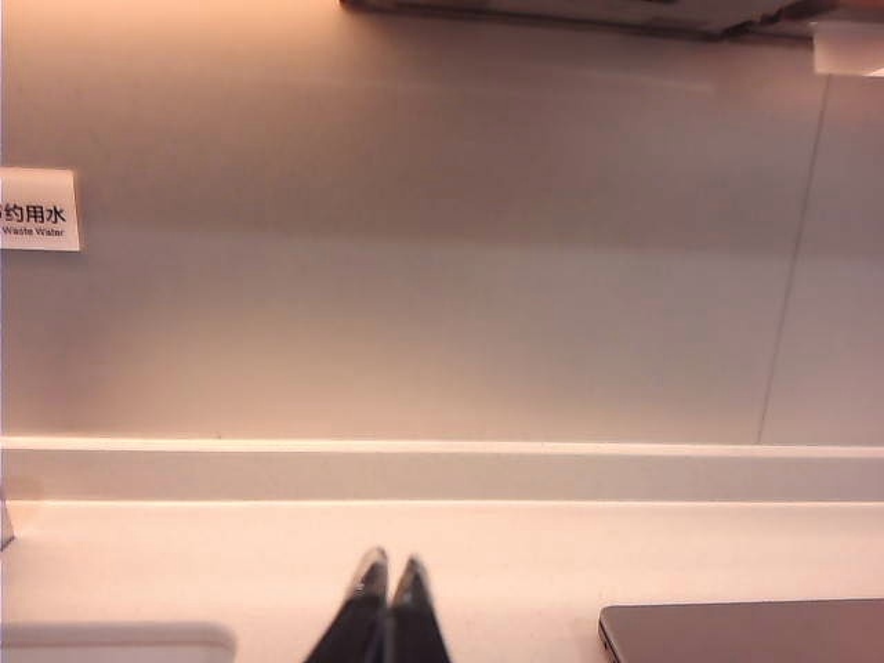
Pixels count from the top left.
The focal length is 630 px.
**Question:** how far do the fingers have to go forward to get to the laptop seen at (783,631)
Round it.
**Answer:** Approximately 19 centimetres.

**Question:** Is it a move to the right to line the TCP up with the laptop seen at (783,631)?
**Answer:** Yep.

